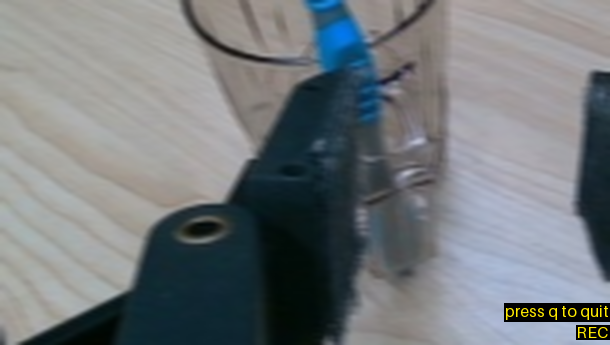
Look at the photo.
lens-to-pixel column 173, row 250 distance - 7.2 cm
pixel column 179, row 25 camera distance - 34.2 cm
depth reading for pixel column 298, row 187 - 7.7 cm
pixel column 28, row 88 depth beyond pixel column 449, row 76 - 4.8 cm
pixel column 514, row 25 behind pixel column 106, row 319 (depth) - 22.4 cm
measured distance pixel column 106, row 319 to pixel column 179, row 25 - 28.6 cm
